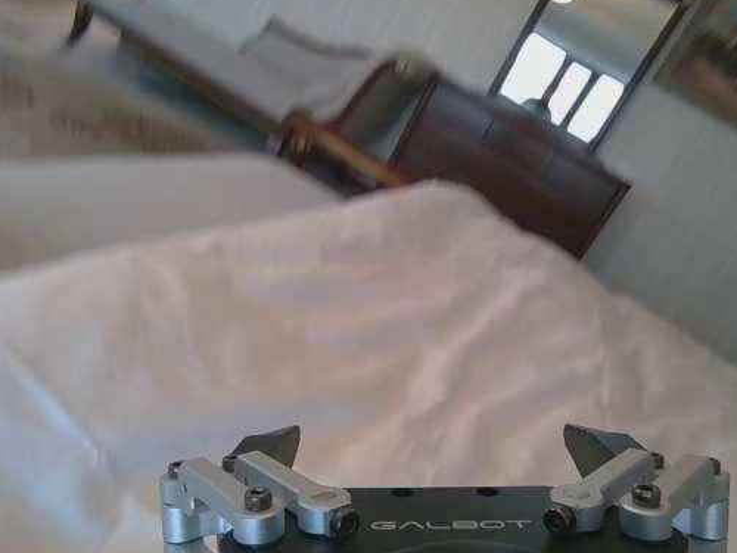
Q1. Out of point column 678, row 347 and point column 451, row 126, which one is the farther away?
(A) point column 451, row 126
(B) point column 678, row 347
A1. (A) point column 451, row 126

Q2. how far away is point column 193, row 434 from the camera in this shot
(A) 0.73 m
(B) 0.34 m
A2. (B) 0.34 m

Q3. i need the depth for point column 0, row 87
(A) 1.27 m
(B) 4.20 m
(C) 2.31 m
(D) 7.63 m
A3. (C) 2.31 m

